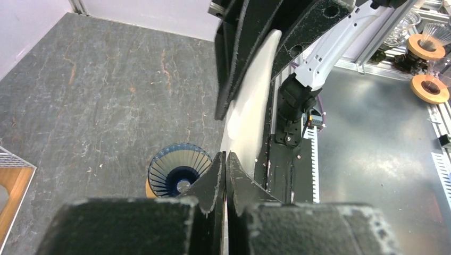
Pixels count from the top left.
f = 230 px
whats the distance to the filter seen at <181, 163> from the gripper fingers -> 253 mm
